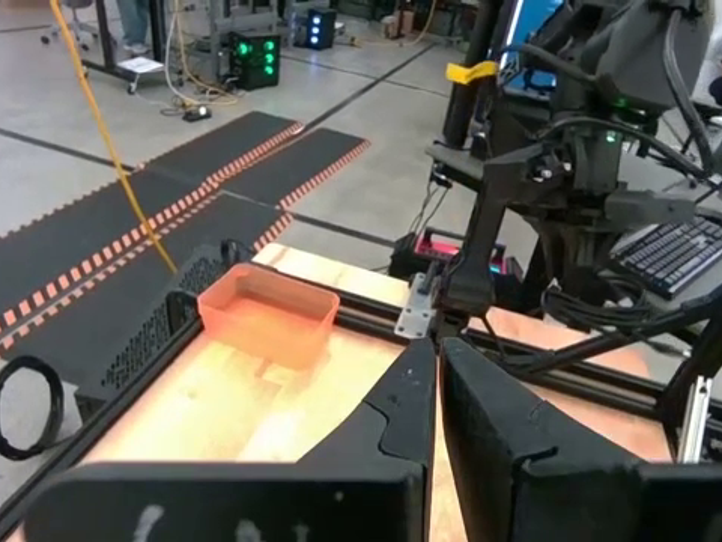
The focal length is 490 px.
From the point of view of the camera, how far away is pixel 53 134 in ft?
10.49

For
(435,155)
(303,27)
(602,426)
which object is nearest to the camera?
(602,426)

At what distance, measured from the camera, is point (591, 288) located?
407 millimetres

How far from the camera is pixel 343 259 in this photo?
250.6 cm

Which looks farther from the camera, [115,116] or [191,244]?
[115,116]

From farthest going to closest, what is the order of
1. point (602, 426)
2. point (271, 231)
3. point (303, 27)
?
point (303, 27)
point (271, 231)
point (602, 426)

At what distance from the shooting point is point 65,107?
141.37 inches

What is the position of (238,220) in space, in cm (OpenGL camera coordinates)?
(-65.5, 27.1, -266.8)

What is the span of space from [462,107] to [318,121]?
10.555 ft

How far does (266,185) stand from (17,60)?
285.5cm

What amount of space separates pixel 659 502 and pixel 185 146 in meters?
3.62

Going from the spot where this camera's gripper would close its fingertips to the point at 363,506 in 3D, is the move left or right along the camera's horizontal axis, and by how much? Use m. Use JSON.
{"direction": "left", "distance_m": 0.017}

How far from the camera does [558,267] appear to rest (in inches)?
16.30

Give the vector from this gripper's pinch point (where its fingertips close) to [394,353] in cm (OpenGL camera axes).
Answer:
(3.8, -11.1, -66.9)

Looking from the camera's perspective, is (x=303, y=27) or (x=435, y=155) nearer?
(x=435, y=155)

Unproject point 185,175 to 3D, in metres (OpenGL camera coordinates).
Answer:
(-1.055, 0.577, -3.013)

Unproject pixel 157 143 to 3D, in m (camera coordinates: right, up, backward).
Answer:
(-1.347, 0.843, -3.313)

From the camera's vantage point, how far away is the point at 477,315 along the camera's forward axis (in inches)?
28.96

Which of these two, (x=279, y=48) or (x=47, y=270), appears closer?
(x=47, y=270)

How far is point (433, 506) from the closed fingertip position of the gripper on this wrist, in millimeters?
533

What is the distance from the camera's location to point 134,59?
4316 millimetres

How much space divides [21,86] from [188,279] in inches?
139.04

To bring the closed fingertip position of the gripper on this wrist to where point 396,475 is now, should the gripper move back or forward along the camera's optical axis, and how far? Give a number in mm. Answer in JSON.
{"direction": "back", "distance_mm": 74}

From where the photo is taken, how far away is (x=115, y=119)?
11.596ft

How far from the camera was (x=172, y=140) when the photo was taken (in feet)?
11.14

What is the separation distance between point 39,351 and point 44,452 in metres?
0.45

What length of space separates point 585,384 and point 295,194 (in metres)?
2.48
